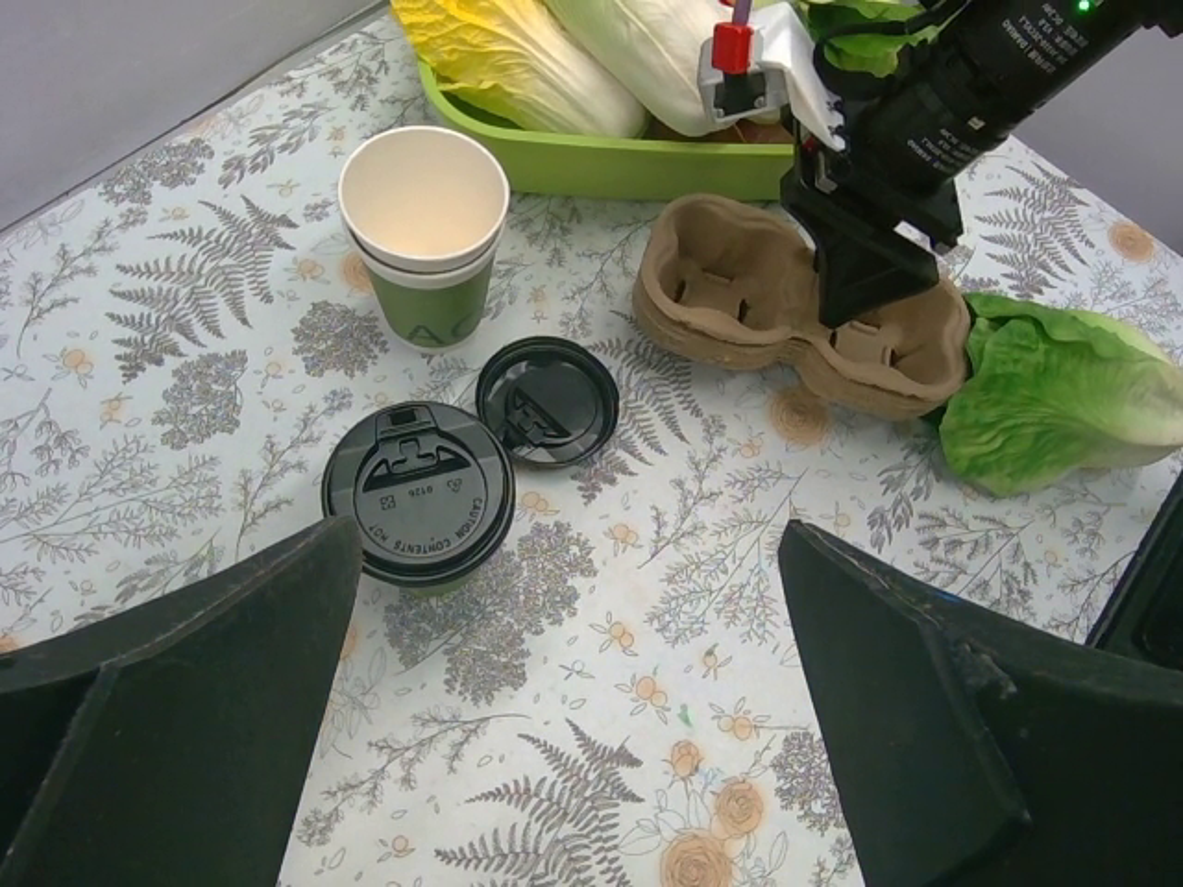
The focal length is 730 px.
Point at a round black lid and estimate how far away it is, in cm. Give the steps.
Position in the image: (548, 398)
Endpoints: (506, 348), (593, 453)
Size in pixels = √((593 - 506)² + (453 - 348)²) = 136 px
Real size ≈ 9.0 cm
Depth = focal length × real size / size in pixels = 730 × 9.0 / 136 = 48.3 cm
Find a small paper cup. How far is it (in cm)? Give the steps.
Position in the image: (420, 189)
Endpoints: (339, 199), (509, 199)
Size in pixels = 509 - 339 = 170 px
Real size ≈ 8.8 cm
Depth = focal length × real size / size in pixels = 730 × 8.8 / 170 = 37.8 cm
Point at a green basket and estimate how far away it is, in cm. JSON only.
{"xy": [544, 165], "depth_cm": 49.2}
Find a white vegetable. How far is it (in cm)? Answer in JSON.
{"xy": [647, 41], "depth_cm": 44.0}
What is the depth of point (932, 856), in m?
0.088
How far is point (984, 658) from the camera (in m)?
0.079
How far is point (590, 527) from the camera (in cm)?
45.5
